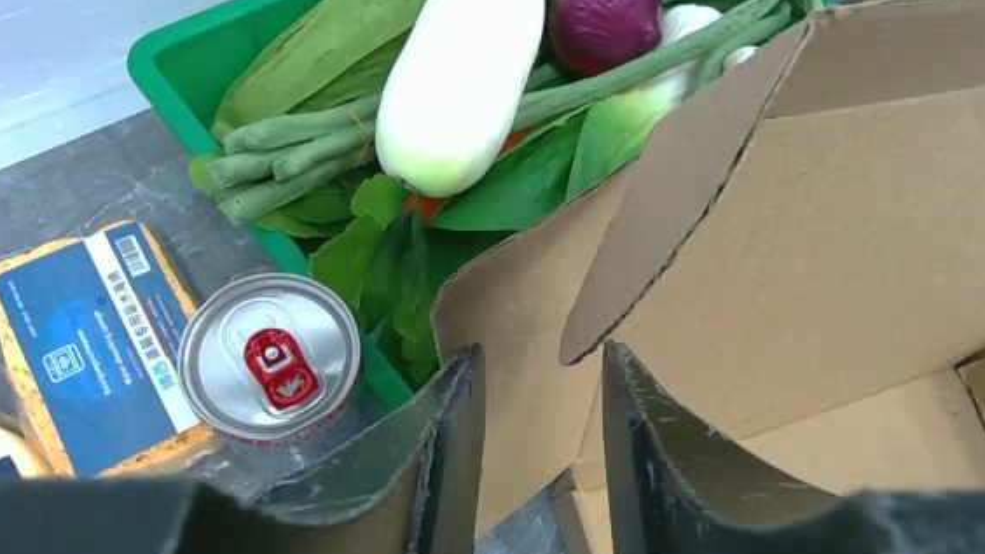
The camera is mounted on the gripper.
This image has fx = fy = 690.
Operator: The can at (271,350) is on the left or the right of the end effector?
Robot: Left for the can at (271,350).
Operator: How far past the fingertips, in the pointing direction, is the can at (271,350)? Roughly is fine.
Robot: 3 cm.
